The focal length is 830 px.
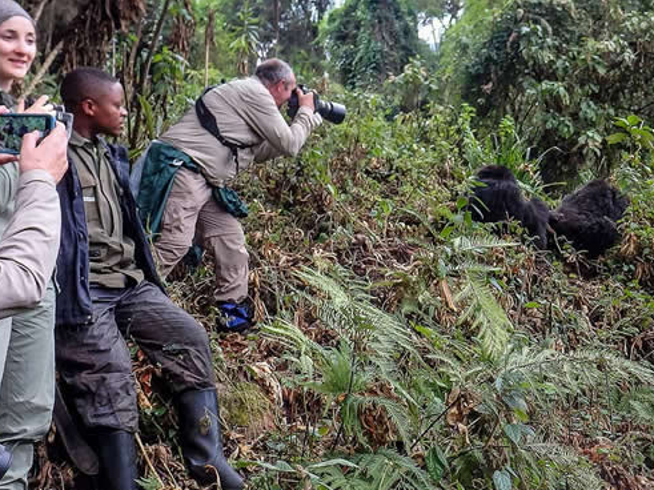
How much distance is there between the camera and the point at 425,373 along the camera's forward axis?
11.6 feet

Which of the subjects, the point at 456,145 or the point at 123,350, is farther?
the point at 456,145

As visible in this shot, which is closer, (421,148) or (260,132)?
(260,132)

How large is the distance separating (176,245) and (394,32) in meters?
17.1

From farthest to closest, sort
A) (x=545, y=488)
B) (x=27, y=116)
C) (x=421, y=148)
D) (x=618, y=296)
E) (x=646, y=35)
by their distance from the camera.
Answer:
(x=646, y=35) > (x=421, y=148) > (x=618, y=296) > (x=545, y=488) > (x=27, y=116)

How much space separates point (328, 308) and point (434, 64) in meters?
19.9

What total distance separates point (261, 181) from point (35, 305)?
4343mm

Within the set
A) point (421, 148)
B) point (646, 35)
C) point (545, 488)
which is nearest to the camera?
point (545, 488)

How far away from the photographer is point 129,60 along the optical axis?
545 cm

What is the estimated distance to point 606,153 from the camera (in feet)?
31.9

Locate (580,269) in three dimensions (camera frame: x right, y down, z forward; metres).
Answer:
(2.00, 0.20, 6.49)

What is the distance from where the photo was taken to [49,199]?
75.2 inches

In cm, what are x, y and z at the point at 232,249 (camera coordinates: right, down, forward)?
(-52, 3, 457)

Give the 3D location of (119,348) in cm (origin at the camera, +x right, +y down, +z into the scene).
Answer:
(-76, 38, 306)

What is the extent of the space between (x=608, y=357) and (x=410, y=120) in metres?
5.34

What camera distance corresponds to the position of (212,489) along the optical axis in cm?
313

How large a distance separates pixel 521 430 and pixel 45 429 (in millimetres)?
1687

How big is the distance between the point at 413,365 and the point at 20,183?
2.19 m

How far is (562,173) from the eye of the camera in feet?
33.6

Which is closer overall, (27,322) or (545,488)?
(27,322)

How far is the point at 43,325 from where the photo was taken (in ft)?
8.86

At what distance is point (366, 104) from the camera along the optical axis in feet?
26.9

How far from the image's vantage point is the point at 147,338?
3.23 m
